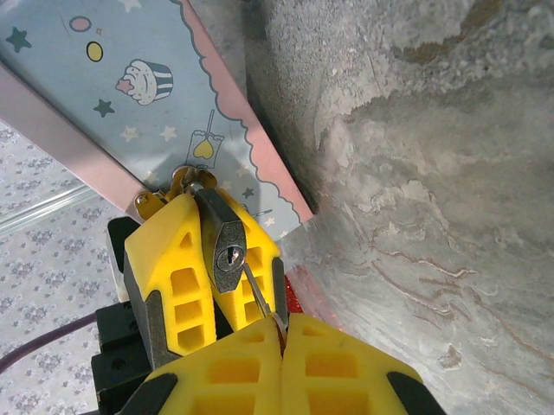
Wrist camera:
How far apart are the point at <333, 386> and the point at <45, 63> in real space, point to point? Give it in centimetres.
That's roughly 13.2 cm.
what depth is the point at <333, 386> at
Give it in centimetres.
About 5.9 cm from the camera.
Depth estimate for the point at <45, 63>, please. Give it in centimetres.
I'd estimate 11.4 cm.
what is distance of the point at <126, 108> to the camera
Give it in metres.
0.132 m or so.
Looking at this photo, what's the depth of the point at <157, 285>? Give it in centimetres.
The point at <157, 285> sits about 12.1 cm away.
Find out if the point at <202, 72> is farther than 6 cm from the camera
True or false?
true
